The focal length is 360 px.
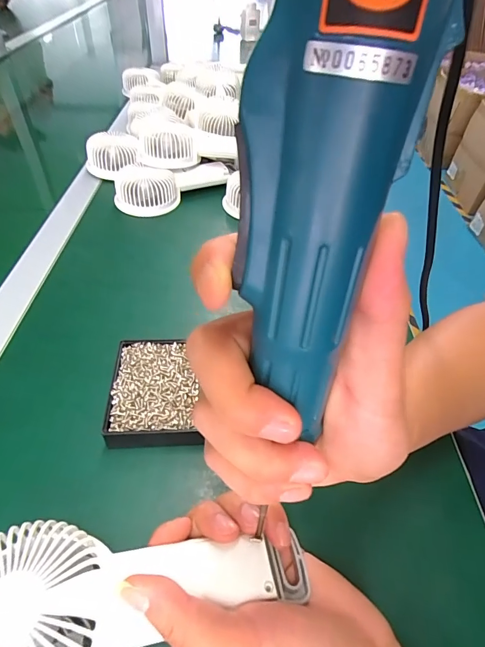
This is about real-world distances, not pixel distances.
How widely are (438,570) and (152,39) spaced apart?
1401 mm

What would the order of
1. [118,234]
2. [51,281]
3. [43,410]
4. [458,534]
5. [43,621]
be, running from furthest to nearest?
1. [118,234]
2. [51,281]
3. [43,410]
4. [458,534]
5. [43,621]

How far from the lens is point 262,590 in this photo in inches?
7.11

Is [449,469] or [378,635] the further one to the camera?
[449,469]

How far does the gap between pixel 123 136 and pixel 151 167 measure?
0.104 meters

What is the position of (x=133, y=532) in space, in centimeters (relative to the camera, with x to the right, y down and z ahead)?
(-7.5, 14.3, 24.5)

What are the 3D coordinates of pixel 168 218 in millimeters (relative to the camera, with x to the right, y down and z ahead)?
(-101, -143, 490)

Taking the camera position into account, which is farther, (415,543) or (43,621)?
(415,543)

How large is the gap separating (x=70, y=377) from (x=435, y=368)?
30.0 centimetres

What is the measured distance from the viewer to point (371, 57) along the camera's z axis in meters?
0.073

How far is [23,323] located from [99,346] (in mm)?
81

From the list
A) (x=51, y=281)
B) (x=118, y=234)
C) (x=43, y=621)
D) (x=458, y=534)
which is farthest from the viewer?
(x=118, y=234)

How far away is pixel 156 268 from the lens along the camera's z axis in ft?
1.361

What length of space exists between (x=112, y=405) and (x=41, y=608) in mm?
134

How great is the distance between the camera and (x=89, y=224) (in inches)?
18.50

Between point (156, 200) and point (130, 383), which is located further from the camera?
point (156, 200)

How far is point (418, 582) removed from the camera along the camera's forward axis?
9.22 inches

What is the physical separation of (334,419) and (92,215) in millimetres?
460

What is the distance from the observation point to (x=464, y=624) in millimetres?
217

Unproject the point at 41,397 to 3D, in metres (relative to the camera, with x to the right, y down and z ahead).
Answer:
(-0.175, 0.064, 0.312)

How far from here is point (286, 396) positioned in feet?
0.410

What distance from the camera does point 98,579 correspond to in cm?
17.3

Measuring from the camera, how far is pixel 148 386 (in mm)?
289
